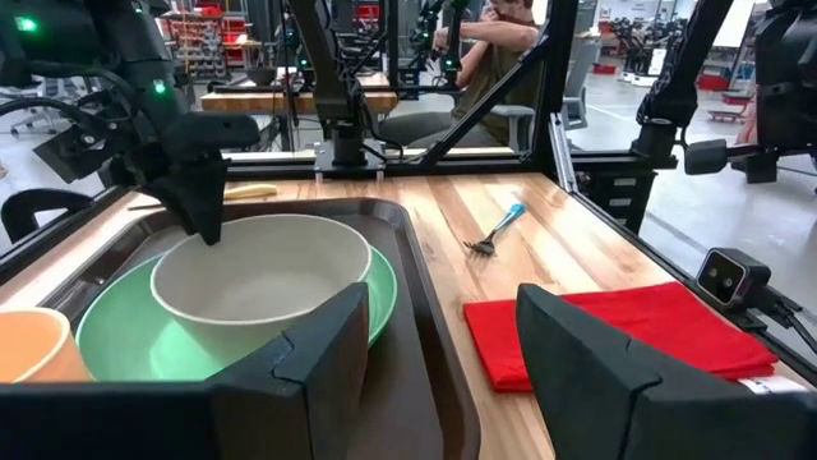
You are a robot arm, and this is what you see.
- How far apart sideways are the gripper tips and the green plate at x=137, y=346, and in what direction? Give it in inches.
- Roughly 9.4 inches to the left for the green plate at x=137, y=346.
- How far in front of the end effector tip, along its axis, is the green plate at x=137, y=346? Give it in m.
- About 0.192 meters.
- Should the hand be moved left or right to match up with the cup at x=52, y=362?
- Left for the cup at x=52, y=362.
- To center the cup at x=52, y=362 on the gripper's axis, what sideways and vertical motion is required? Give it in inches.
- To line the gripper up with the cup at x=52, y=362 in its own frame, it should move 8.0 inches to the left and 3.3 inches down.
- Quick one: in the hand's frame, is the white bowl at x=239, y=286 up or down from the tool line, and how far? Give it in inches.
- For the arm to point straight at the white bowl at x=239, y=286, its up/down shift in the gripper's own frame is 5.2 inches down.
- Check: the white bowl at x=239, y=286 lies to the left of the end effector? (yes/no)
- Yes
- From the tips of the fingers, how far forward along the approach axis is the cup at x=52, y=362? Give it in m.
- 0.086 meters from the fingertips.
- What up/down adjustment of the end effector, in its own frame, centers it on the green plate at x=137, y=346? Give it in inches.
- The up/down move of the end effector in its own frame that lines it up with the green plate at x=137, y=346 is 5.9 inches down.
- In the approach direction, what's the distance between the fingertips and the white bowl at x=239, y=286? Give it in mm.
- 264 millimeters forward.
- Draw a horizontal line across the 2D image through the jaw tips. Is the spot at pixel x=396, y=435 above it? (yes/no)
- No.
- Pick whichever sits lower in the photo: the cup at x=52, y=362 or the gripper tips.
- The cup at x=52, y=362 is lower in the photo.
